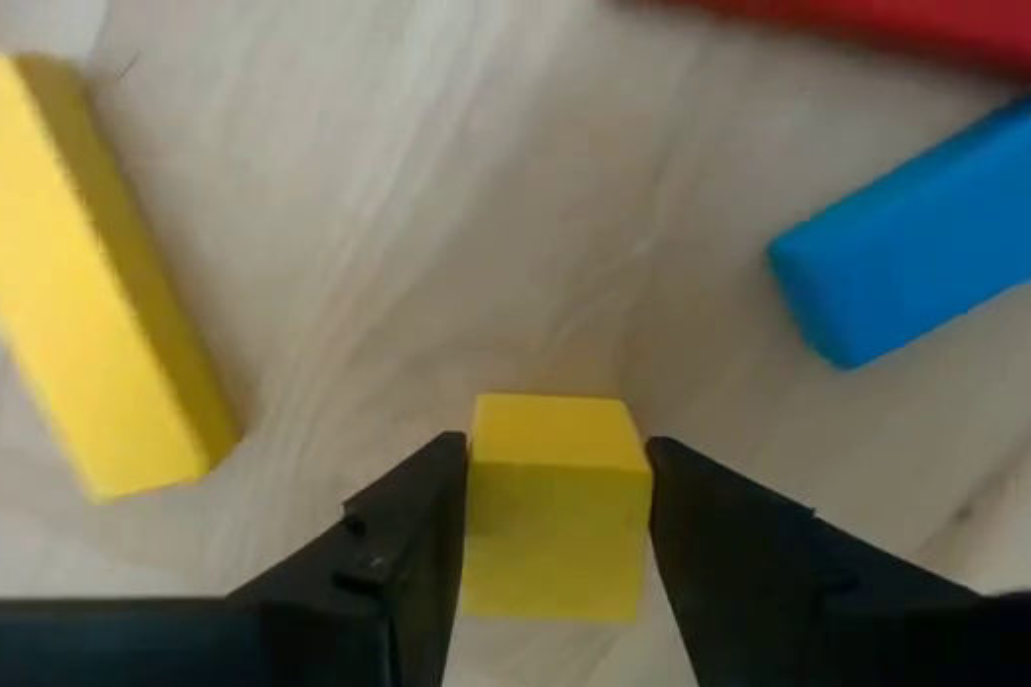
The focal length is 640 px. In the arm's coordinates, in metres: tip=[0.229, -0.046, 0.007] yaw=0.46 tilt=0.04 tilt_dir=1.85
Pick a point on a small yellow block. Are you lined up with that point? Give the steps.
Small yellow block: pixel (550, 500)
Spot straight below the gripper: (558, 473)
Gap right in the picture ≈ -0.003 m
Gap up in the picture ≈ -0.001 m
Picture right, in the arm's axes = (cos(yaw), sin(yaw)) = (cos(0.46), sin(0.46)) = (0.896, 0.444)
Picture up, in the arm's axes = (-sin(yaw), cos(yaw)) = (-0.444, 0.896)
Move = gap right * picture right + gap up * picture up = -0.003 * (0.896, 0.444) + (-0.001) * (-0.444, 0.896) = (-0.002, -0.002) m
New position = tip + move = (0.229, -0.046) + (-0.002, -0.002) = (0.227, -0.048) m
Length of the move = sqrt((-0.002)^2 + (-0.002)^2) = 0.003 m
Lined up (within 0.02 m)? 0.003 < 0.02, so yes
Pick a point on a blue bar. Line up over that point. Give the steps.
Blue bar: pixel (952, 226)
Spot straight below the gripper: (558, 473)
Gap right in the picture ≈ 0.064 m
Gap up in the picture ≈ 0.041 m
Picture right, in the arm's axes = (cos(yaw), sin(yaw)) = (cos(0.46), sin(0.46)) = (0.896, 0.444)
Picture up, in the arm's axes = (-sin(yaw), cos(yaw)) = (-0.444, 0.896)
Move = gap right * picture right + gap up * picture up = 0.064 * (0.896, 0.444) + 0.041 * (-0.444, 0.896) = (0.039, 0.065) m
New position = tip + move = (0.229, -0.046) + (0.039, 0.065) = (0.268, 0.019) m
Length of the move = sqrt(0.039^2 + 0.065^2) = 0.076 m
Lined up already (within 0.02 m)? 0.076 >= 0.02, so no
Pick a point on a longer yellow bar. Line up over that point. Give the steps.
Longer yellow bar: pixel (60, 267)
Spot straight below the gripper: (558, 473)
Gap right in the picture ≈ -0.085 m
Gap up in the picture ≈ 0.034 m
Picture right, in the arm's axes = (cos(yaw), sin(yaw)) = (cos(0.46), sin(0.46)) = (0.896, 0.444)
Picture up, in the arm's axes = (-sin(yaw), cos(yaw)) = (-0.444, 0.896)
Move = gap right * picture right + gap up * picture up = -0.085 * (0.896, 0.444) + 0.034 * (-0.444, 0.896) = (-0.091, -0.007) m
New position = tip + move = (0.229, -0.046) + (-0.091, -0.007) = (0.138, -0.053) m
Length of the move = sqrt((-0.091)^2 + (-0.007)^2) = 0.091 m
Lined up already (within 0.02 m)? 0.091 >= 0.02, so no
